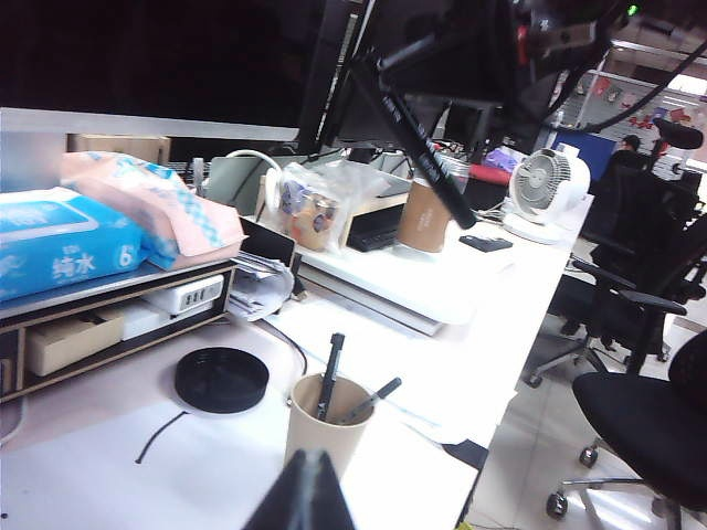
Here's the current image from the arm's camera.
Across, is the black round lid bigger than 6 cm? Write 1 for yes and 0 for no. 1
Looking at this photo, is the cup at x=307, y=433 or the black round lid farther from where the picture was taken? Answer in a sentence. Between the cup at x=307, y=433 and the black round lid, the greater distance from the camera belongs to the black round lid.
